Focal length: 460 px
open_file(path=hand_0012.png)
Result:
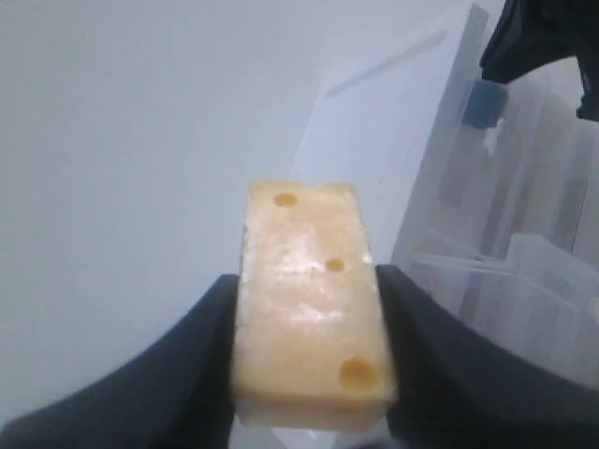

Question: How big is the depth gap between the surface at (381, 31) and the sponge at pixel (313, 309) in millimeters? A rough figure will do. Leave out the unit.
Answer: 474

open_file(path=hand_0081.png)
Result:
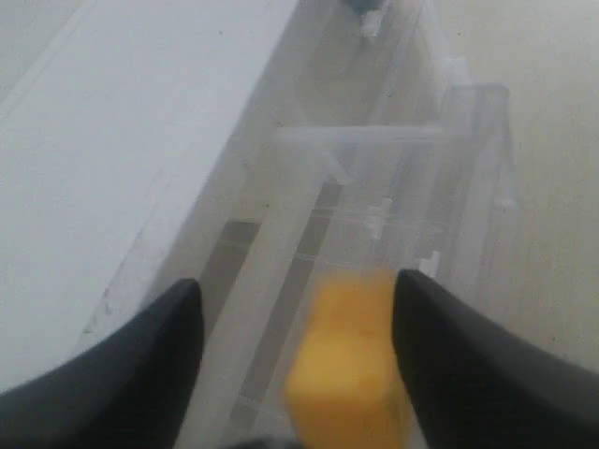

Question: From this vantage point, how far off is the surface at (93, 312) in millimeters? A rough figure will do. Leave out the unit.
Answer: 145

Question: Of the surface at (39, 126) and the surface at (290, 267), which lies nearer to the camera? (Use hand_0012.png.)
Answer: surface at (290, 267)

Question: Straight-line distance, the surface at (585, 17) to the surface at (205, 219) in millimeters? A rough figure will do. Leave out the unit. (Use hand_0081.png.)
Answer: 428

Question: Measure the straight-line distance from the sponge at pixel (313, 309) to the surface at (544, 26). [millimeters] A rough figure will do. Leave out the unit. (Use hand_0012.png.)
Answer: 249

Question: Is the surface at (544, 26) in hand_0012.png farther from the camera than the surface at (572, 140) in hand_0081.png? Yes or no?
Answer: No

